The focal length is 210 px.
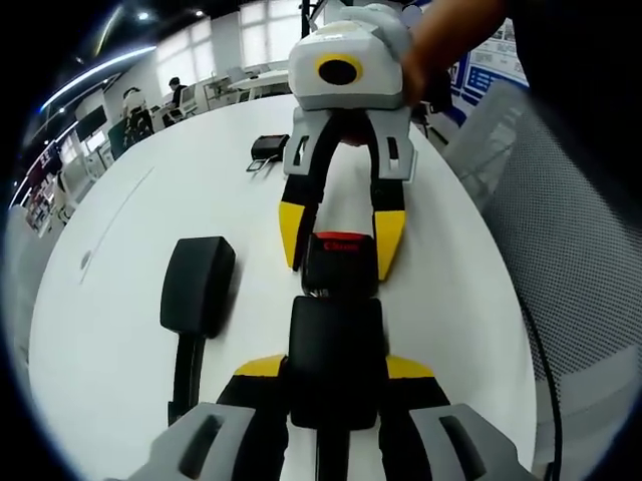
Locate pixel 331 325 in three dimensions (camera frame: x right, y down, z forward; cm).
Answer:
(0.0, 3.4, 10.4)

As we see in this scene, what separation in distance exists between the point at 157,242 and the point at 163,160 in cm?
30.7

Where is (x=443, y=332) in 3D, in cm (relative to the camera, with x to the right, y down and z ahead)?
(7.9, 5.3, 12.9)

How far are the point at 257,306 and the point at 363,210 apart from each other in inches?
5.04

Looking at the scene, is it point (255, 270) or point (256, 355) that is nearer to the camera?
point (256, 355)

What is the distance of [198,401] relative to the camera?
0.099 meters

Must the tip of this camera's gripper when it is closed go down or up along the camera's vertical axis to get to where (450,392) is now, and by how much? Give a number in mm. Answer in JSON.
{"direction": "down", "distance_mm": 31}

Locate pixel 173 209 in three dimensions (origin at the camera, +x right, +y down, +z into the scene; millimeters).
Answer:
(-207, -63, 214)

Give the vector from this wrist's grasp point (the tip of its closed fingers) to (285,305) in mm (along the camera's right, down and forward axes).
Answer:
(-36, -25, 29)

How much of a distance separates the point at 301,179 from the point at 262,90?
243.9 centimetres

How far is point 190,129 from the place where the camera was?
446 millimetres

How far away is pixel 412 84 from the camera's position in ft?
0.398

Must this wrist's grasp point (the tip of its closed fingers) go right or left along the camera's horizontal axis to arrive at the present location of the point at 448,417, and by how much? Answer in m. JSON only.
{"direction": "right", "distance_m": 0.036}

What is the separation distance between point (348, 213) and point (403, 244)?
0.058 m

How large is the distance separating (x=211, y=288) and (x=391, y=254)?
12.4 centimetres

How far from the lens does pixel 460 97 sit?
1347 mm

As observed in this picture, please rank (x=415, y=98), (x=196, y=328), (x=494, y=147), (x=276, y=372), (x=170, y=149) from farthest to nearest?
(x=170, y=149) → (x=494, y=147) → (x=415, y=98) → (x=196, y=328) → (x=276, y=372)

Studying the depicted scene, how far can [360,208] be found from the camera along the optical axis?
0.200 metres

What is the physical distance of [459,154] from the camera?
259 mm

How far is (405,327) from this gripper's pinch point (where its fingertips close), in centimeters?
5.1

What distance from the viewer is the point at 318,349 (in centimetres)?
9.8

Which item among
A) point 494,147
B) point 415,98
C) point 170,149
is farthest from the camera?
point 170,149

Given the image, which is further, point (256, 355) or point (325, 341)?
point (256, 355)

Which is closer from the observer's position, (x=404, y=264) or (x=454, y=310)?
(x=454, y=310)

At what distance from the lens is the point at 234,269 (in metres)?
0.162

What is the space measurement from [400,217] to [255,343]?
0.420ft

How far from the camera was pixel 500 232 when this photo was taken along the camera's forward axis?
20.0cm
